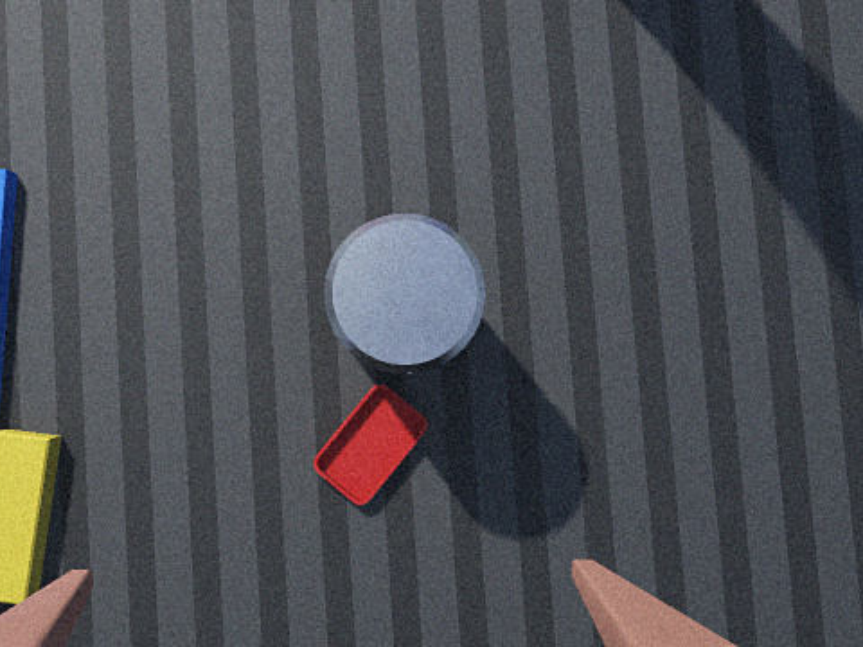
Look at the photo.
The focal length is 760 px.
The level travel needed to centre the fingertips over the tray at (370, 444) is 6 mm.
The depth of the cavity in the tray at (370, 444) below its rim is 8 mm.
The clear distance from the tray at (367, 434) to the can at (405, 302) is 8 mm.
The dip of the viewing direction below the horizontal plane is 85°.
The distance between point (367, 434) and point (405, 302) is 129 mm.
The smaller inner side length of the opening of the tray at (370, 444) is 36 mm.
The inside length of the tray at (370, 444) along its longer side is 60 mm.
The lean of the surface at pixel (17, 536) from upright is 90°.
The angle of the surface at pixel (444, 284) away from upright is 90°.
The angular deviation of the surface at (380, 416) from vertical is 90°.
